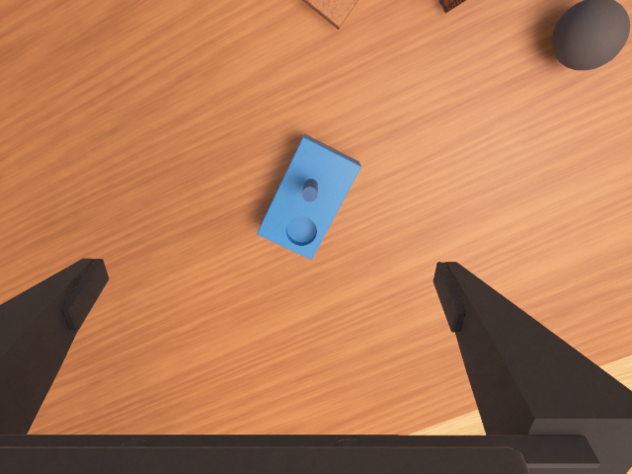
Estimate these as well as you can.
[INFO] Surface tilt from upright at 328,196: 90 degrees
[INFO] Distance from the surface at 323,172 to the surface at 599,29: 17 cm
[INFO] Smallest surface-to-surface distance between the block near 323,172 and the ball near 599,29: 13 cm
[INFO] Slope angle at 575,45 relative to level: 52 degrees
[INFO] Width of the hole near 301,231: 2 cm
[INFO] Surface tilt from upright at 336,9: 90 degrees
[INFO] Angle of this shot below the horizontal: 71 degrees
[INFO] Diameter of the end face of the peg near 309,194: 1 cm
